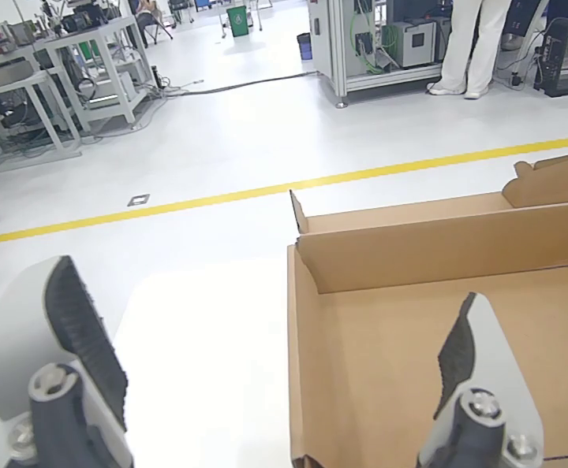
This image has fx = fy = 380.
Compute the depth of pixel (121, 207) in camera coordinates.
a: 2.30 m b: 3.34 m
a
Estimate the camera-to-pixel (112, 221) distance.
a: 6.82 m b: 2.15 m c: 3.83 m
b
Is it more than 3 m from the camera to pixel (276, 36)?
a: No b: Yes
b
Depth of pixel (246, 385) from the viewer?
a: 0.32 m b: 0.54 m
a
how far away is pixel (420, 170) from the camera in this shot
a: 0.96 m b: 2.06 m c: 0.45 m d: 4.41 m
b
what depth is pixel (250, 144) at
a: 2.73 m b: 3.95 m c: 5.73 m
a
